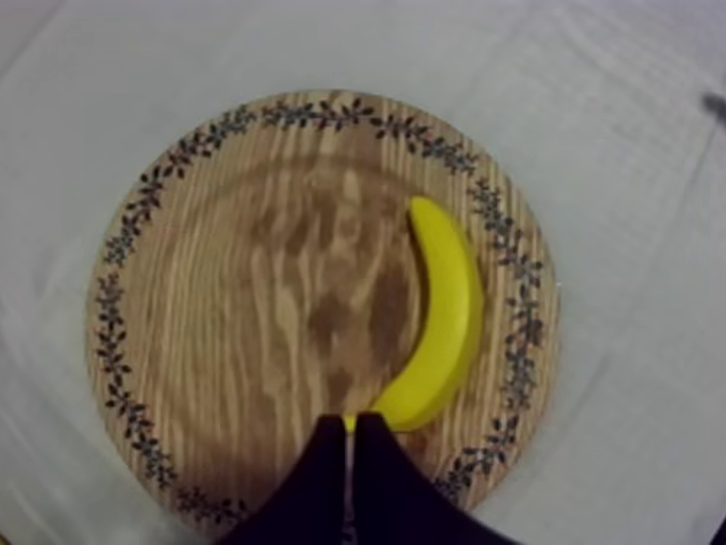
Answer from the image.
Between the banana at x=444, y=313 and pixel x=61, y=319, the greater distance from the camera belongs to pixel x=61, y=319.
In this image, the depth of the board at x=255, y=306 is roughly 382 mm.
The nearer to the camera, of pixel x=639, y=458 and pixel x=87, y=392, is pixel x=639, y=458.
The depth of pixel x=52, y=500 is 367 mm.
